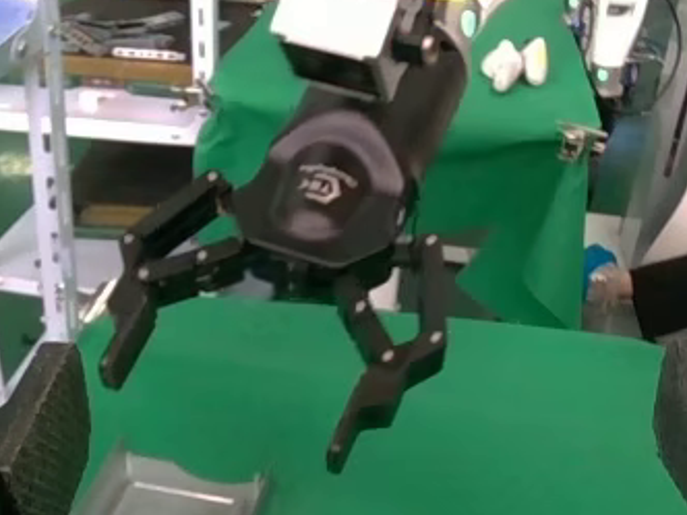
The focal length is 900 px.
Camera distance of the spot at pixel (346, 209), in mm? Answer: 375 millimeters.
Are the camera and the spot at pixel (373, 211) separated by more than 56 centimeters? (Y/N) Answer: N.
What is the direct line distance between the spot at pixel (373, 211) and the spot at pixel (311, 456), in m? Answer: 0.300 meters.
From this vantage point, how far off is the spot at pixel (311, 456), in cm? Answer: 62.6 centimeters.
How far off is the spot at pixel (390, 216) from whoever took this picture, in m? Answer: 0.373 meters.
